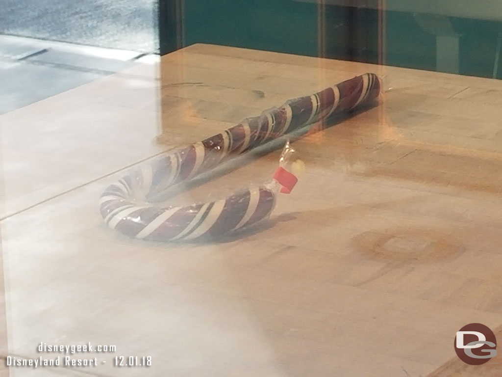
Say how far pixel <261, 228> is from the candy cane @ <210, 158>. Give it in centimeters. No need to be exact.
17 cm
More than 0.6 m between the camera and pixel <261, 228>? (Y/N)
Y
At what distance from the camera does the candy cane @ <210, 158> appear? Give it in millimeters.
1442 mm
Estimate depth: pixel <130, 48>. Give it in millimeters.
1528 mm
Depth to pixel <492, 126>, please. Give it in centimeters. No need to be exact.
135 cm
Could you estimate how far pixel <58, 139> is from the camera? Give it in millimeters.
1494 mm
